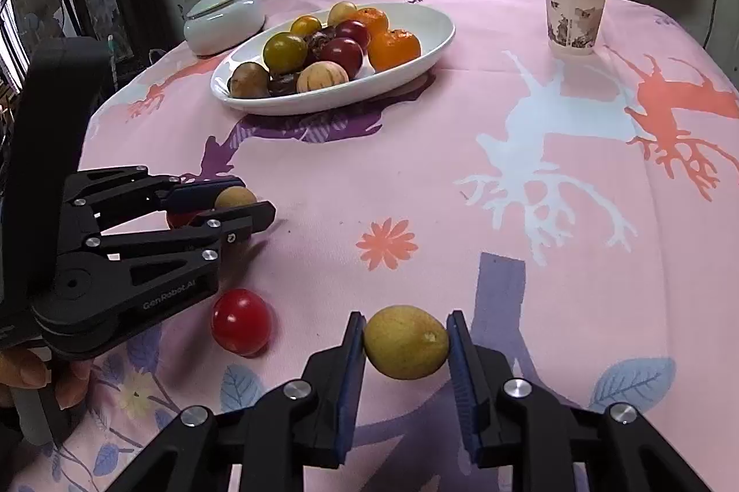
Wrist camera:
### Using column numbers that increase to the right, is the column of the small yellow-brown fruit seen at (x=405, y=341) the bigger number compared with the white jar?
Yes

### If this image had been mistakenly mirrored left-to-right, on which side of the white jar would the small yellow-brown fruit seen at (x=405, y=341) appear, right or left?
Left

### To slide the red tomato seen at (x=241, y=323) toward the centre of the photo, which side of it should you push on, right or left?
Left

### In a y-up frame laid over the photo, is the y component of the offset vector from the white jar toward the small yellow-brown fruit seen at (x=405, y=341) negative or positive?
Negative

